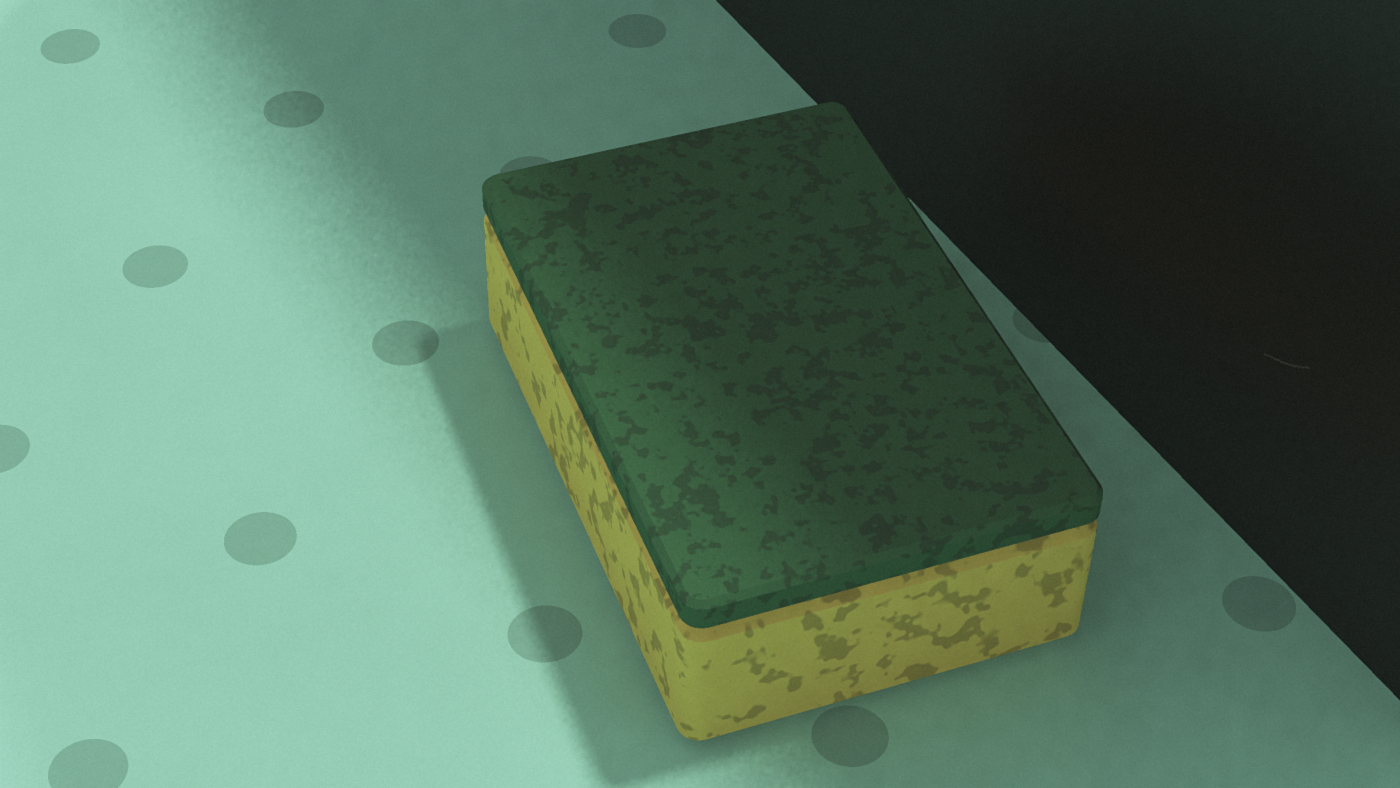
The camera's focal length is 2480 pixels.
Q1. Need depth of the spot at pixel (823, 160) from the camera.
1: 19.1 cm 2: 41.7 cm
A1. 2

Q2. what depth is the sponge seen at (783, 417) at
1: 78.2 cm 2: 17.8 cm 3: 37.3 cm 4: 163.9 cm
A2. 3

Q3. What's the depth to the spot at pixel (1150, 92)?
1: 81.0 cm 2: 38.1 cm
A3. 2

